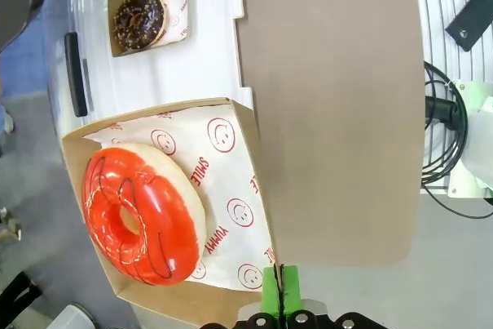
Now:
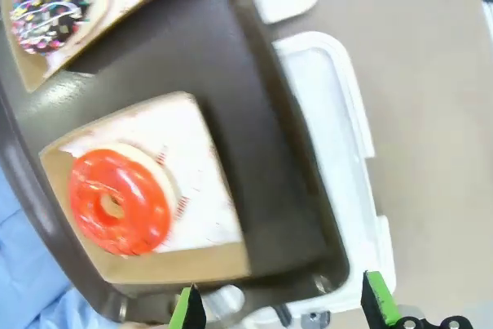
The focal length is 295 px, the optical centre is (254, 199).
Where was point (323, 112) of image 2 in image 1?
out of view
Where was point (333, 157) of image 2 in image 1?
[210, 20]
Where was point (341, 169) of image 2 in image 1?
[215, 33]
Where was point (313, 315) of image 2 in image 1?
hidden
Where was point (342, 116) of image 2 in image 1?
out of view
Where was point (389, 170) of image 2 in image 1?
[265, 43]
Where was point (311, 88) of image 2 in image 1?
out of view
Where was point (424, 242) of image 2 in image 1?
[303, 143]
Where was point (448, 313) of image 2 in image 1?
[336, 266]
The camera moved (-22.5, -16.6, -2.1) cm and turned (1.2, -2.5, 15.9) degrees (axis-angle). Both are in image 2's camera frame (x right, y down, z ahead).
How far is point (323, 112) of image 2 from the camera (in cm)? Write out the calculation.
In image 1: out of view, so can't triangulate
Depth by eye ≈ 37.3 cm
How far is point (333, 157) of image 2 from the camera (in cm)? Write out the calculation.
In image 1: (210, 20)
Lens distortion: too large to triangulate
Depth by eye ≈ 39.9 cm
